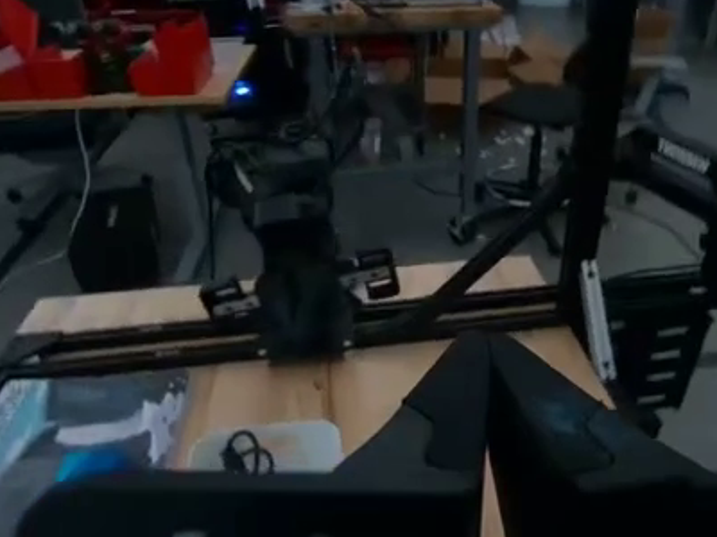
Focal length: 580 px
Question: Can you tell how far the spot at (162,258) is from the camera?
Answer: 103.0 in

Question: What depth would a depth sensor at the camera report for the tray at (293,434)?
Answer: 22.8 in

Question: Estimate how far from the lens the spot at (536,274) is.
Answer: 35.1 in

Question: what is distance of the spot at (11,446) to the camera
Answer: 26.9 in

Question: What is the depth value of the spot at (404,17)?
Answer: 79.6 in

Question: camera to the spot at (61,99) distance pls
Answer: 80.7 in

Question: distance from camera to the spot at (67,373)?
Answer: 30.5 in

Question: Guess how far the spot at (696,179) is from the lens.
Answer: 30.5 in

